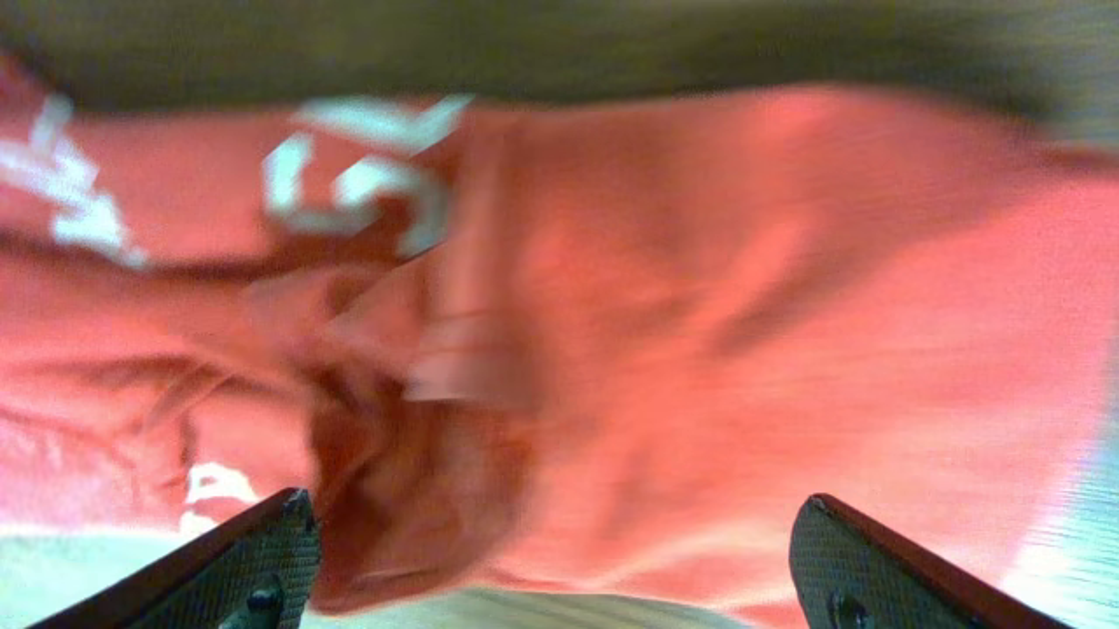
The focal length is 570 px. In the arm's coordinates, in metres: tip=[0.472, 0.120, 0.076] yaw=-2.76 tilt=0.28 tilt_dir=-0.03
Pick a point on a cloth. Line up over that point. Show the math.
Cloth: at (670, 303)
Where the gripper would land: (622, 355)
Gap right in the picture ≈ 0.012 m
Gap up in the picture ≈ 0.017 m
Picture right, in the arm's axes = (cos(yaw), sin(yaw)) = (cos(-2.76), sin(-2.76)) = (-0.928, -0.372)
Picture up, in the arm's axes = (-sin(yaw), cos(yaw)) = (0.372, -0.928)
Move = gap right × picture right + gap up × picture up = 0.012 × (-0.928, -0.372) + 0.017 × (0.372, -0.928) = (-0.005, -0.020) m
Target = tip + move = (0.472, 0.120) + (-0.005, -0.020) = (0.467, 0.100) m
Length of the move = √((-0.005)² + (-0.020)²) = 0.021 m
Lined up before the move (within 0.02 m)? 0.021 ≥ 0.02, so no
